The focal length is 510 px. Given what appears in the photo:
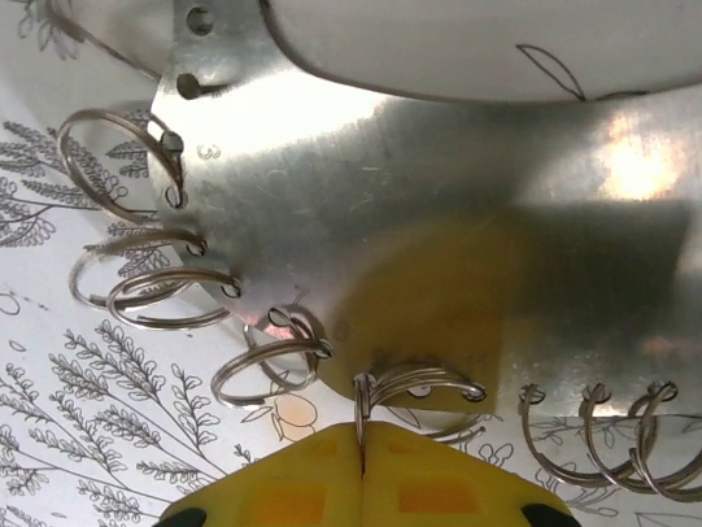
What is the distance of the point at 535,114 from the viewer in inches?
2.79

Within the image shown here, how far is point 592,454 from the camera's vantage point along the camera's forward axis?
0.302ft

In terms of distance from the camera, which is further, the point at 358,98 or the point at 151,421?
the point at 151,421

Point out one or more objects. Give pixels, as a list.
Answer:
- keyring [361, 401]

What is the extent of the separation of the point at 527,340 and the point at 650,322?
1.9cm

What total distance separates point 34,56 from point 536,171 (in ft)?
0.279

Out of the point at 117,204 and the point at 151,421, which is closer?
the point at 117,204

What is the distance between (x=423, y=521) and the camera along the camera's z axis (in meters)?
0.061

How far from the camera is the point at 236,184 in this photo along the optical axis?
87 mm

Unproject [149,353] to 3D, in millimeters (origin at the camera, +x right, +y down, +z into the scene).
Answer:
(-43, 19, 110)

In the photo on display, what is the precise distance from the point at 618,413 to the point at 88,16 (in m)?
0.111

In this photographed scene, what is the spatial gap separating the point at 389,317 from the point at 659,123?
5.0 cm

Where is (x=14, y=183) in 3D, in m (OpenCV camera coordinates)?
(-0.065, -0.016, 0.098)

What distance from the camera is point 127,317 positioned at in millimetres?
106

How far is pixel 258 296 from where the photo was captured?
0.312 feet

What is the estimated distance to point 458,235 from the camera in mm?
80

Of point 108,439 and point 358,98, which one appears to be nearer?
point 358,98

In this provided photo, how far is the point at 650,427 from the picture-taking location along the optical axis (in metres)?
0.088
